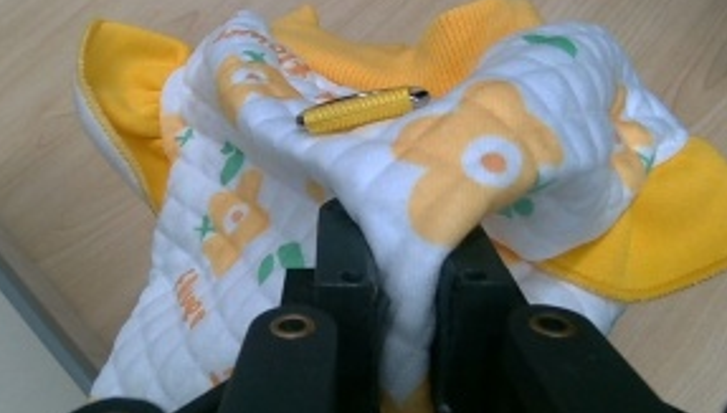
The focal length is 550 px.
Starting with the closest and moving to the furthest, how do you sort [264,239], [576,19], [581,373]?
[581,373], [264,239], [576,19]

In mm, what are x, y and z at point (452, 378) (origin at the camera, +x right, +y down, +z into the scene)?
(13, 25, 82)

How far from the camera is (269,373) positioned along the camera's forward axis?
2.46 inches

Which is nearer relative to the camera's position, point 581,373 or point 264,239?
point 581,373

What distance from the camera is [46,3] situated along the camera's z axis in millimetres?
354

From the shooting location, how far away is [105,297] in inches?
11.21

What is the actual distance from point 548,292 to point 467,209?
0.047m

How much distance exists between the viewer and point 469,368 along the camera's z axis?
81 mm

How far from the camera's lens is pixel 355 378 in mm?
80

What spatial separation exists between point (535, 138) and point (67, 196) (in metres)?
0.289

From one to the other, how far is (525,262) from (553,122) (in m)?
0.039

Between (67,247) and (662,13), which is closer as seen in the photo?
(67,247)

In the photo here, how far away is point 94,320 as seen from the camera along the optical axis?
0.281 meters

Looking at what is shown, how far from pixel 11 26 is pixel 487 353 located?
1.281 feet

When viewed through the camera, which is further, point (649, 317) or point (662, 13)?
point (662, 13)

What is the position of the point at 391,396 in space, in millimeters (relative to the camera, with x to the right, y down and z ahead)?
(4, 31, 89)

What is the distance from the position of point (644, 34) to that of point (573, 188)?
293 mm

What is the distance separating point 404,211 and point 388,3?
0.298 meters

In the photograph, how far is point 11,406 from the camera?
26.4cm

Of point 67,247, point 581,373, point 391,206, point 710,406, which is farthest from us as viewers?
point 67,247

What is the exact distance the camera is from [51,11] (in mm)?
351

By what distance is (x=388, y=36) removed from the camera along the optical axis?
1.131ft

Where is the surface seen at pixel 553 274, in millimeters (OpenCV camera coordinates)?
(43, 15, 126)
